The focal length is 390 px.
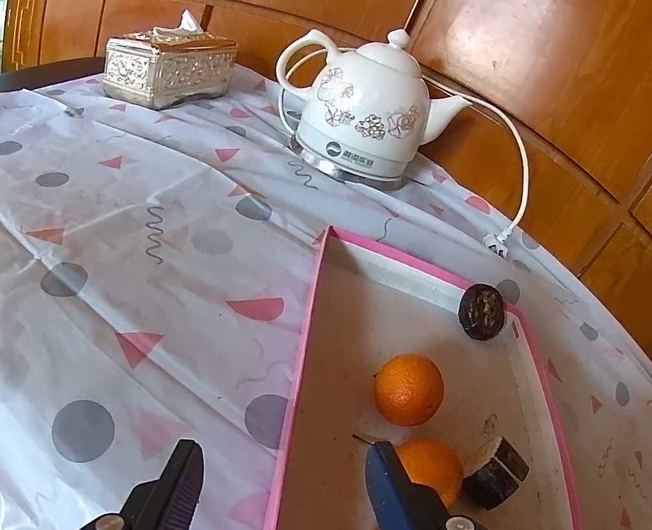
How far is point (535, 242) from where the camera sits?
1.668 ft

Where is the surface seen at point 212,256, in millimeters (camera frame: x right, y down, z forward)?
(-78, -7, 266)

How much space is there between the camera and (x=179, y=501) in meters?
0.077

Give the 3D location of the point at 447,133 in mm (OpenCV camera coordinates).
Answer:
(179, -199, 538)

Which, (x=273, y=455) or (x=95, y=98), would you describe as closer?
(x=273, y=455)

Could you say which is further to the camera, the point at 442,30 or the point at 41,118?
the point at 442,30

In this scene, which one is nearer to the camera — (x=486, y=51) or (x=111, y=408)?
(x=111, y=408)

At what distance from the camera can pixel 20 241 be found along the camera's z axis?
20.8 cm

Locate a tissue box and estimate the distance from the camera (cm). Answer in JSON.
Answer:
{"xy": [170, 69], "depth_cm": 44.8}

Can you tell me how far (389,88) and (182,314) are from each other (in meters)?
0.337

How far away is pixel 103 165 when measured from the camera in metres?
0.320

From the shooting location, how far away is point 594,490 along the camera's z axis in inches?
9.23

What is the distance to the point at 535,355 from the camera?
10.87 inches

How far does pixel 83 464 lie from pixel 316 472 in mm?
109

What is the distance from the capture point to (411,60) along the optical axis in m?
0.420

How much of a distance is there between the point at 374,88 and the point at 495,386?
0.325 metres

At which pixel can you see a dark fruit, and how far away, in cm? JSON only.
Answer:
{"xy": [482, 313], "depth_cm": 29.0}

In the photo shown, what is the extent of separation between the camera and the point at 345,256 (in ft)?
0.983

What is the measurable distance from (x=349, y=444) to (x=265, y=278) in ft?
0.422
